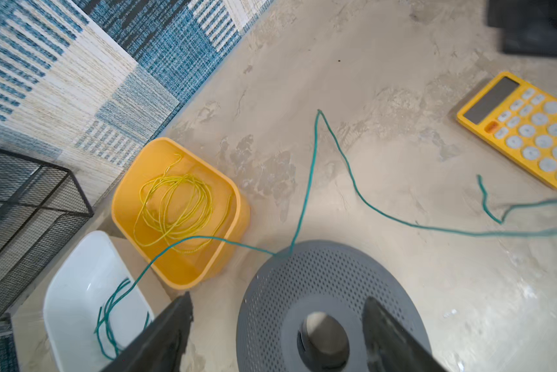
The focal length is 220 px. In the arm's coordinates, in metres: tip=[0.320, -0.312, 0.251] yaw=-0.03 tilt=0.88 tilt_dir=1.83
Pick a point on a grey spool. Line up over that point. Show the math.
Grey spool: at (326, 280)
Where the gripper would land: (323, 288)
Error right in the image ≈ 0.004 m
Error up in the image ≈ 0.008 m
Image right, in the arm's axes = (cos(yaw), sin(yaw)) = (cos(-0.03), sin(-0.03)) = (1.000, -0.030)
Image up, in the arm's axes = (-sin(yaw), cos(yaw)) = (0.030, 1.000)
Move = error right × image right + error up × image up = 0.004 × (1.000, -0.030) + 0.008 × (0.030, 1.000) = (0.004, 0.008) m
Goal = tip + move = (0.320, -0.312) + (0.004, 0.008) = (0.324, -0.304) m
Distance to move = √(0.004² + 0.008²) = 0.009 m
Lined up to begin with (within 0.02 m)? 0.009 < 0.02, so yes
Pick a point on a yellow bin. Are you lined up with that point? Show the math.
Yellow bin: at (183, 269)
Where the gripper would land: (323, 288)
Error right in the image ≈ -0.228 m
Error up in the image ≈ 0.022 m
Image right, in the arm's axes = (cos(yaw), sin(yaw)) = (cos(-0.03), sin(-0.03)) = (1.000, -0.030)
Image up, in the arm's axes = (-sin(yaw), cos(yaw)) = (0.030, 1.000)
Move = error right × image right + error up × image up = -0.228 × (1.000, -0.030) + 0.022 × (0.030, 1.000) = (-0.227, 0.029) m
Goal = tip + move = (0.320, -0.312) + (-0.227, 0.029) = (0.093, -0.283) m
Distance to move = √((-0.227)² + 0.029²) = 0.229 m
Lined up (within 0.02 m)? 0.229 ≥ 0.02, so no
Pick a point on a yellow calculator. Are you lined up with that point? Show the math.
Yellow calculator: at (510, 112)
Where the gripper would land: (323, 288)
Error right in the image ≈ 0.246 m
Error up in the image ≈ 0.192 m
Image right, in the arm's axes = (cos(yaw), sin(yaw)) = (cos(-0.03), sin(-0.03)) = (1.000, -0.030)
Image up, in the arm's axes = (-sin(yaw), cos(yaw)) = (0.030, 1.000)
Move = error right × image right + error up × image up = 0.246 × (1.000, -0.030) + 0.192 × (0.030, 1.000) = (0.252, 0.185) m
Goal = tip + move = (0.320, -0.312) + (0.252, 0.185) = (0.572, -0.127) m
Distance to move = √(0.252² + 0.185²) = 0.313 m
Lined up (within 0.02 m)? 0.313 ≥ 0.02, so no
